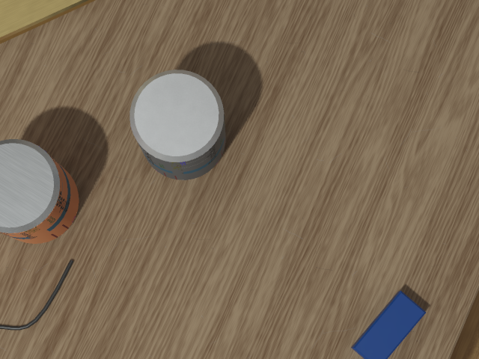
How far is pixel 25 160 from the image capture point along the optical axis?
848 mm

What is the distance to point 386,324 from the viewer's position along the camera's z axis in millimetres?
920

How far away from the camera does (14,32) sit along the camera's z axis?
3.161ft

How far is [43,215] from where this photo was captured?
0.84 m

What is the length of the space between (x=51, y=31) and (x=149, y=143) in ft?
0.62

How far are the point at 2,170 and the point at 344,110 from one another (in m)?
0.31

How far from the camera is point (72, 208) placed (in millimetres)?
923

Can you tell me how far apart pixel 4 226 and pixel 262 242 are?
22.9 centimetres

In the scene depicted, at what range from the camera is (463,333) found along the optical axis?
162.6 centimetres

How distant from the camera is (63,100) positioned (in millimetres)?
966

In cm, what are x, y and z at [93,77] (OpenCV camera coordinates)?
(-12.9, -9.1, 96.9)

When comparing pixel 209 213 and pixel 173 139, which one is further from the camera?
pixel 209 213

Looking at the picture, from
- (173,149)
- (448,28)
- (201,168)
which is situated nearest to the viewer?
(173,149)

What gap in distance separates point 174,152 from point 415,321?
25.5cm

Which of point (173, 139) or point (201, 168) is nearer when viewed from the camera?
point (173, 139)

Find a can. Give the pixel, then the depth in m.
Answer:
(179, 124), 0.851 m

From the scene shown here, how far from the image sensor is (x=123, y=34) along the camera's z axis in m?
0.97

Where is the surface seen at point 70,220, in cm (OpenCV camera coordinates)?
(-14.4, 3.5, 93.3)
